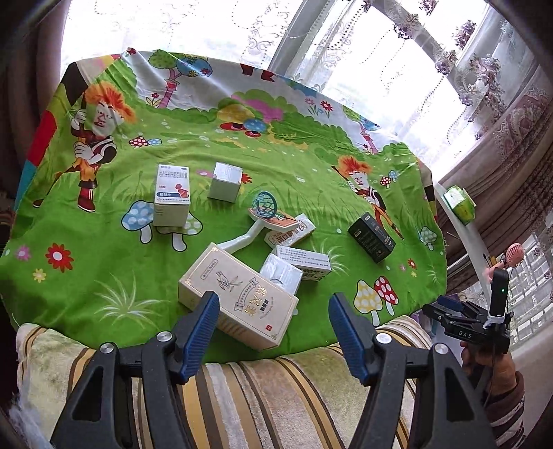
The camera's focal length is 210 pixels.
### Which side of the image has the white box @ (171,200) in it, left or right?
left

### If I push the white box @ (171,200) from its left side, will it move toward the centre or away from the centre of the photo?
toward the centre

